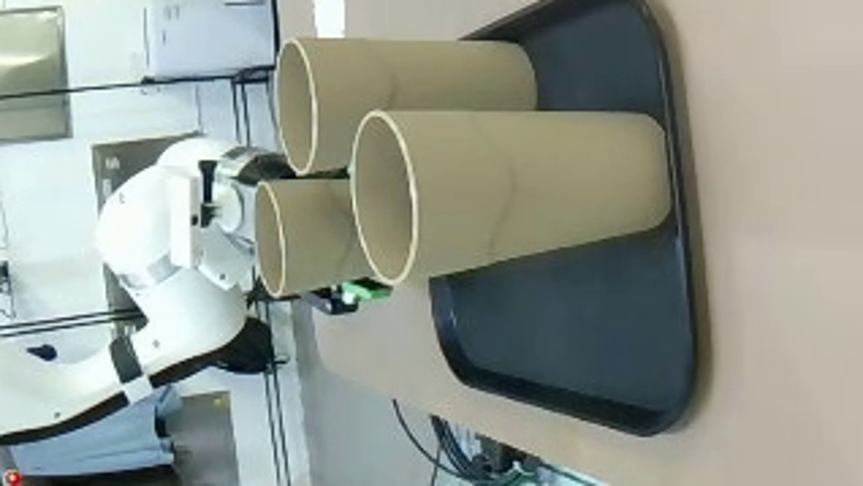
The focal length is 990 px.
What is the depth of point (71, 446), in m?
3.984
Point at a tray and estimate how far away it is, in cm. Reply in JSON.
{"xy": [582, 329], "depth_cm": 62.1}
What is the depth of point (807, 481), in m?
0.435
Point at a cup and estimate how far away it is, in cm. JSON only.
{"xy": [335, 82], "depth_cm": 57.1}
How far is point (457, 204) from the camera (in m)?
0.452
